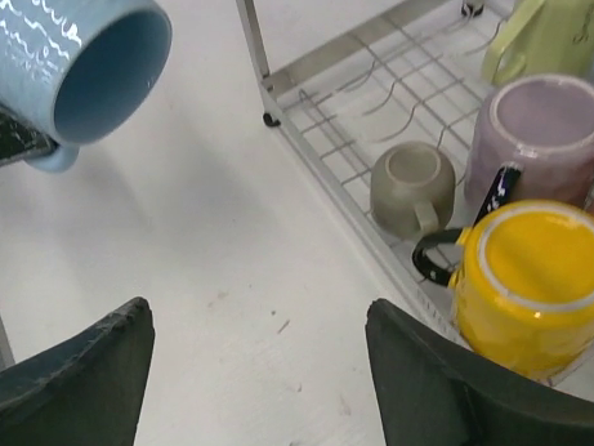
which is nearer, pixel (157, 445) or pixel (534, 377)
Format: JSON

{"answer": "pixel (534, 377)"}

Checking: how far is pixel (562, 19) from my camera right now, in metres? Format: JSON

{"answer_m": 0.401}

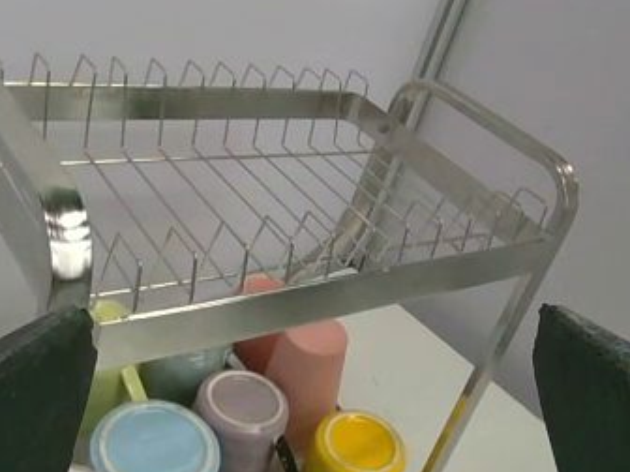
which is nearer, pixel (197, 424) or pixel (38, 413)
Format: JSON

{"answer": "pixel (38, 413)"}

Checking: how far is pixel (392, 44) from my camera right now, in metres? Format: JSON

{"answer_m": 0.948}

